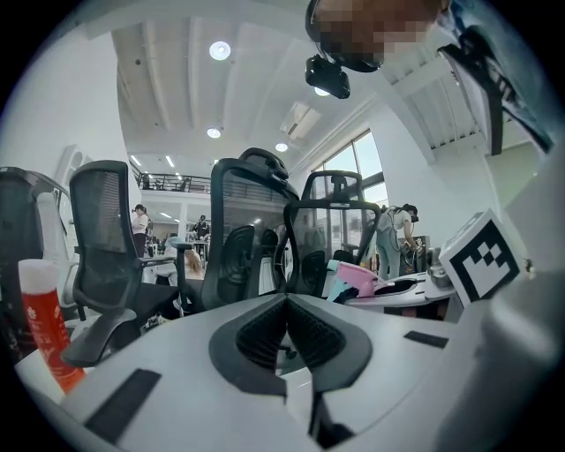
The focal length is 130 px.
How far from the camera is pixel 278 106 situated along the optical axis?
11.561 feet

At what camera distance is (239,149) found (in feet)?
16.345

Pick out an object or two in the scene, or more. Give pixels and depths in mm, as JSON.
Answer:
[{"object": "pink spray bottle", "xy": [359, 279], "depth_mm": 158}]

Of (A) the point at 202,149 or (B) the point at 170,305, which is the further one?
(A) the point at 202,149

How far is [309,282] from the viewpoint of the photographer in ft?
2.446

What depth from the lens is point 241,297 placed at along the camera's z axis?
50.1 centimetres

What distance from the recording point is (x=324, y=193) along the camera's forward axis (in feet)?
2.000

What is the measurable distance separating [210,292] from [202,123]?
20.169ft

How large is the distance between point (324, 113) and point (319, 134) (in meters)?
0.850

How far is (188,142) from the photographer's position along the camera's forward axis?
4.172 meters

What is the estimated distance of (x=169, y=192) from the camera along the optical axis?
14.433 feet

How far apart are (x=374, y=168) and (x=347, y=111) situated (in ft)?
6.203

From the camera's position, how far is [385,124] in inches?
94.78

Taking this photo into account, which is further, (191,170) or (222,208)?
(191,170)

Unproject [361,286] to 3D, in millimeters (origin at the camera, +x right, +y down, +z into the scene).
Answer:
(104, 79, 154)

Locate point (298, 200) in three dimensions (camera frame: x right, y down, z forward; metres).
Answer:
(0.076, -0.125, 0.627)

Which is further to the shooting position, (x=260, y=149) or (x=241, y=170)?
(x=260, y=149)

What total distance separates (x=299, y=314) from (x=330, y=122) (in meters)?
5.291
